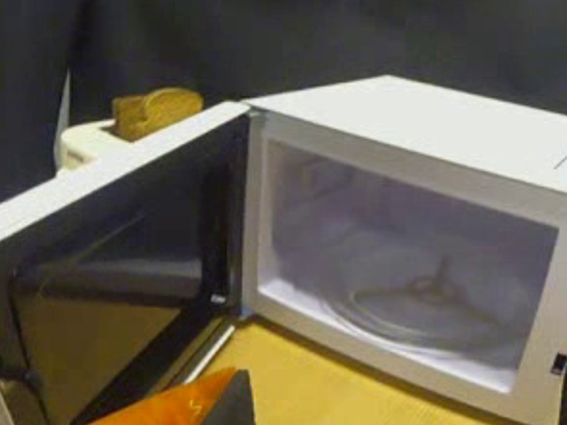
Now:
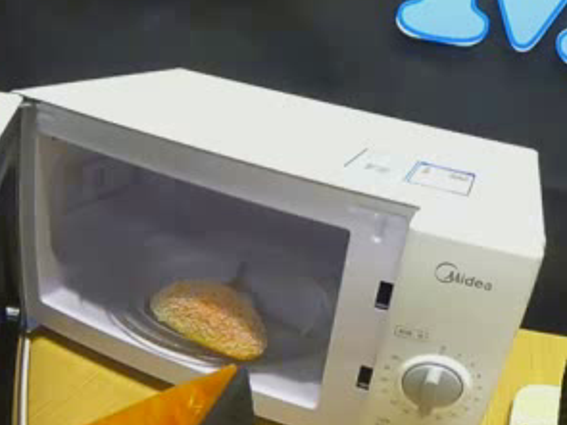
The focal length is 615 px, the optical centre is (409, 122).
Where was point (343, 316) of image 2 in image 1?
[545, 307]
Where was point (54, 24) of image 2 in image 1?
[266, 36]
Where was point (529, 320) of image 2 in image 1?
out of view
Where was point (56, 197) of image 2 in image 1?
[278, 196]
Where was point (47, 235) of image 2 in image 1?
[269, 231]
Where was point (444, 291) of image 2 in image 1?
out of view
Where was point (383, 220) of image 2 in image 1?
out of view
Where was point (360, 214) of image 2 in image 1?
out of view
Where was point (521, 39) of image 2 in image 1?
out of view
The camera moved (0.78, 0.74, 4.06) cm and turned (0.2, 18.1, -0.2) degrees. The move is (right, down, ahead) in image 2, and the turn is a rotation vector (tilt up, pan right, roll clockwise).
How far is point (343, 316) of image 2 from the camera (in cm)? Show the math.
Same point in image 1: (545, 307)
Lens distortion: too large to triangulate
Depth ≈ 37.1 cm
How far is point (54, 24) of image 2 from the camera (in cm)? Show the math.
Same point in image 1: (266, 36)
Lens distortion: too large to triangulate
Depth ≈ 81.3 cm
